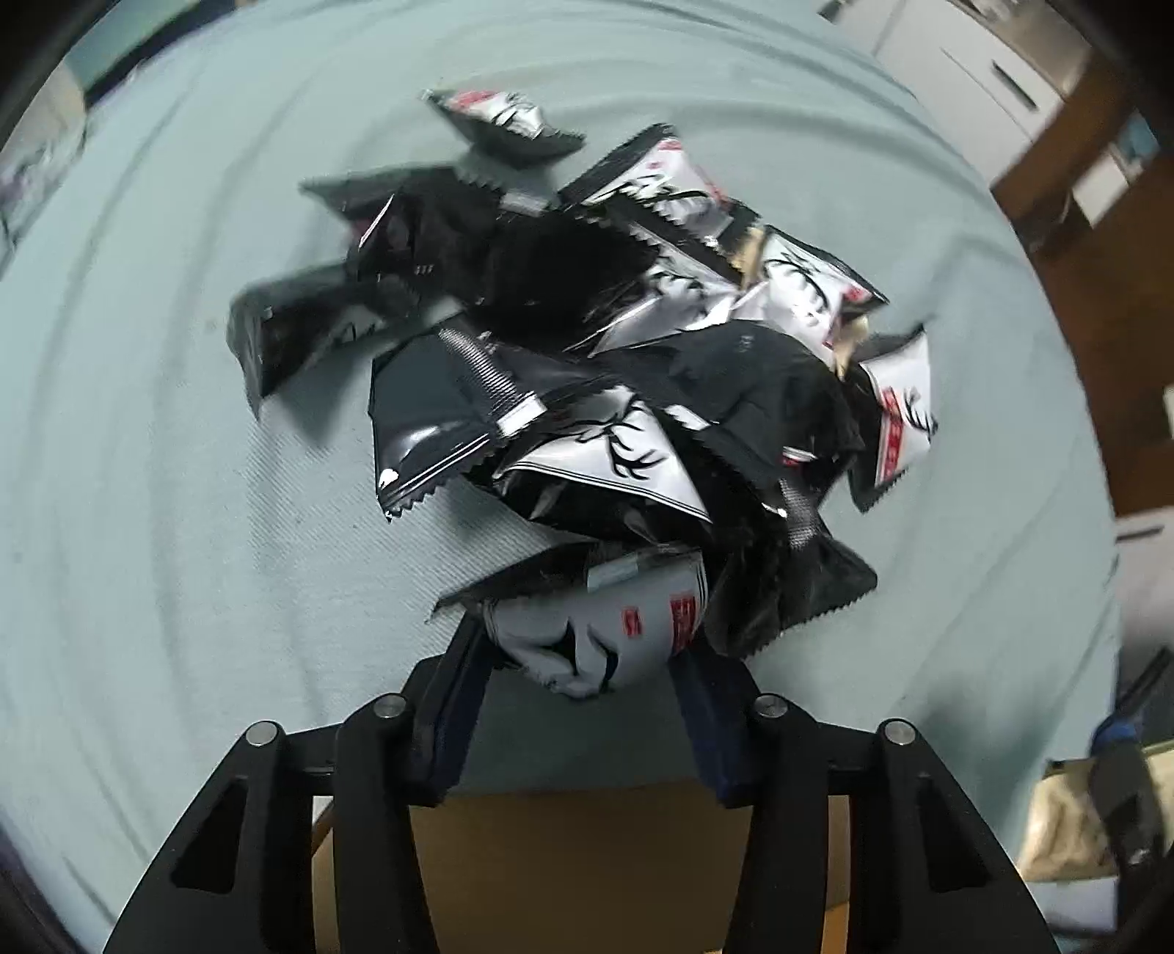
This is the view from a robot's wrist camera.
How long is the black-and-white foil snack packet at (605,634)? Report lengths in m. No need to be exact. 0.04 m
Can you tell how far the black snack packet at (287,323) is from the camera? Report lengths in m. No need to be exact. 0.09 m
